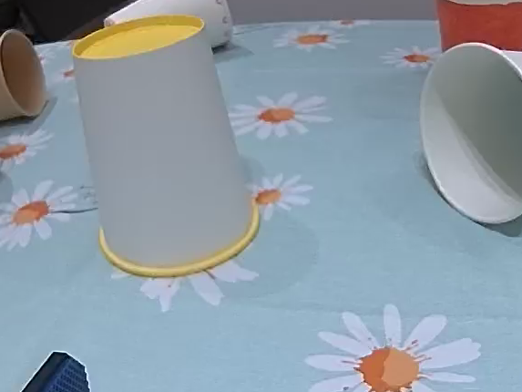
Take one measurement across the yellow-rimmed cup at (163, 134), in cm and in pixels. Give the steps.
Physical size: about 5.8 cm
Endpoints: (86, 147), (230, 123)
Size in the image = sqrt((230 - 86)^2 + (147 - 123)^2) = 146 px
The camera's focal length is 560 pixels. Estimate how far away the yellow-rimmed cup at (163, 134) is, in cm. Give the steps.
Distance = focal length * physical size / size in the image = 560 * 5.8 / 146 = 22.2 cm
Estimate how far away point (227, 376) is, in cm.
17.9
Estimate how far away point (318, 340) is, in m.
0.189
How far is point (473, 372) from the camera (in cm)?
16.9
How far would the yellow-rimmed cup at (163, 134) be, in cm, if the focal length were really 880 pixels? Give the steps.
Distance = focal length * physical size / size in the image = 880 * 5.8 / 146 = 35.0 cm
